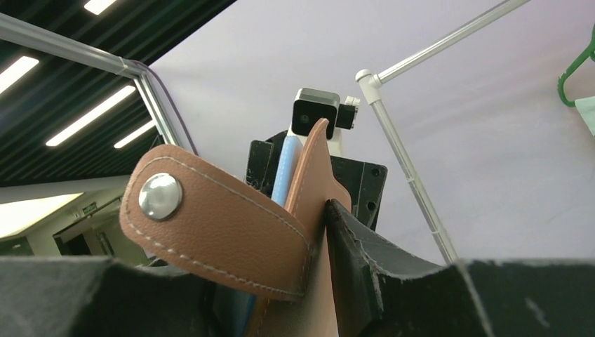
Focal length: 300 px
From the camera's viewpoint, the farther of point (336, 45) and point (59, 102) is point (59, 102).
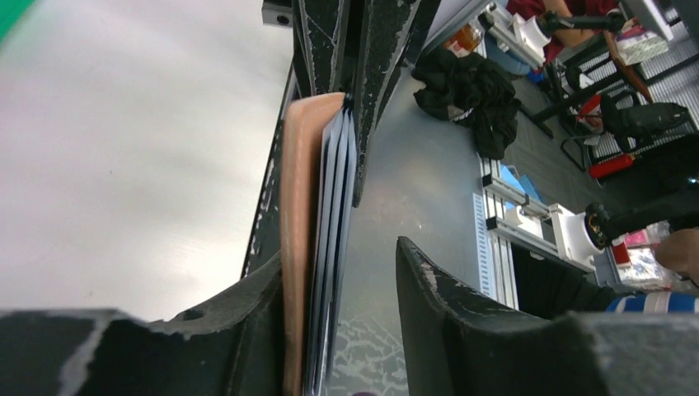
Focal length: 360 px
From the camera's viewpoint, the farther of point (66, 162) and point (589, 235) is point (589, 235).
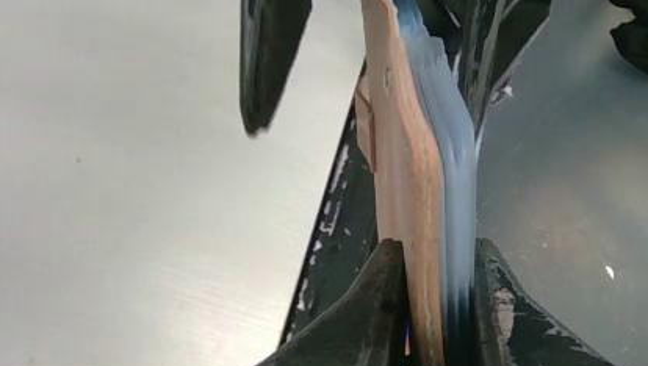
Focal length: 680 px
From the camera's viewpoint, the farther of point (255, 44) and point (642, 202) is point (642, 202).
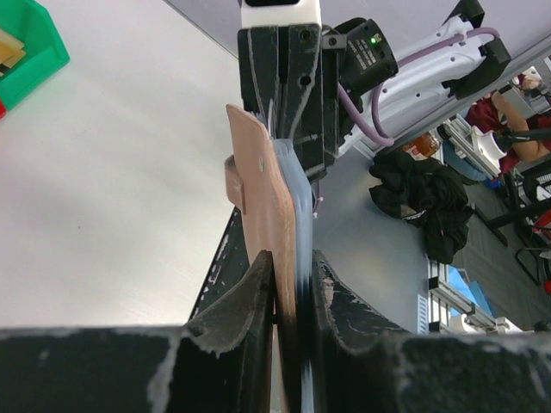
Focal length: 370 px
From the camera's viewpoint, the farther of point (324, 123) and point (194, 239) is point (194, 239).
